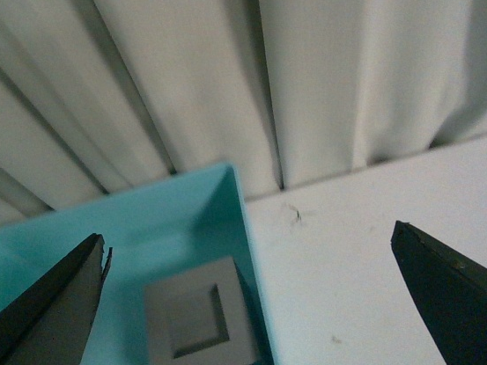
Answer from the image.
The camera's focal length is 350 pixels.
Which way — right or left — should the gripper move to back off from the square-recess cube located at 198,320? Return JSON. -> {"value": "right"}
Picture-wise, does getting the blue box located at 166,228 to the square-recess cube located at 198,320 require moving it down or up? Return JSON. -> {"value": "down"}
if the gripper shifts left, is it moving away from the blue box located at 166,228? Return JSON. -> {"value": false}
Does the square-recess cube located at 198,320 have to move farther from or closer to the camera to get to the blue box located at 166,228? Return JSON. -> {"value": "farther"}
